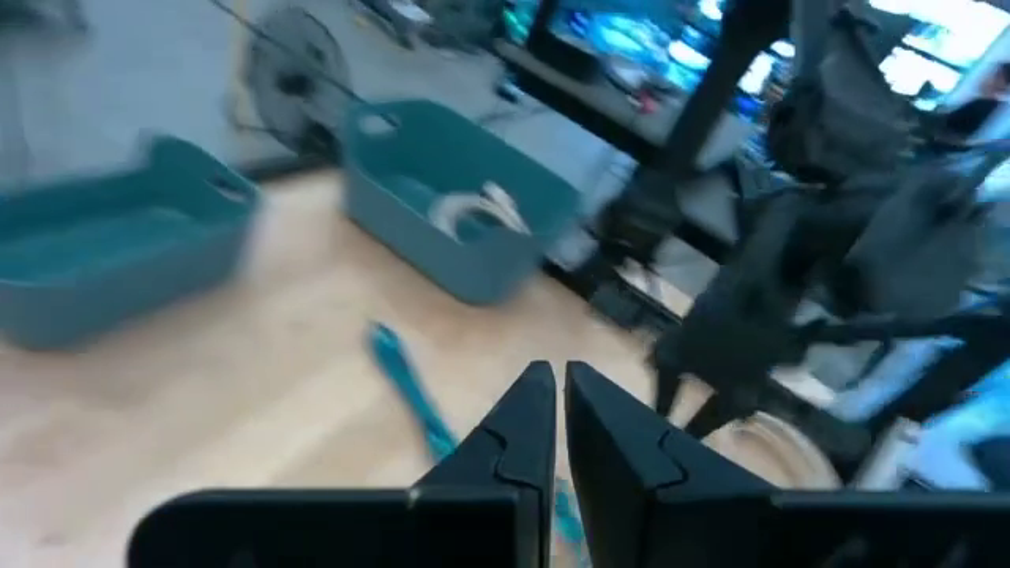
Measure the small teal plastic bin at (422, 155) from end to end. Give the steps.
True size ≈ 27.5 cm
Edge pixels: (344, 128), (541, 260)
Size in pixels = √((541 - 344)² + (260 - 128)²) = 237 px
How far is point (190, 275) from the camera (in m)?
0.41
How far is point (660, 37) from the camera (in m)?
1.05
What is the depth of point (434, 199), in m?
0.71
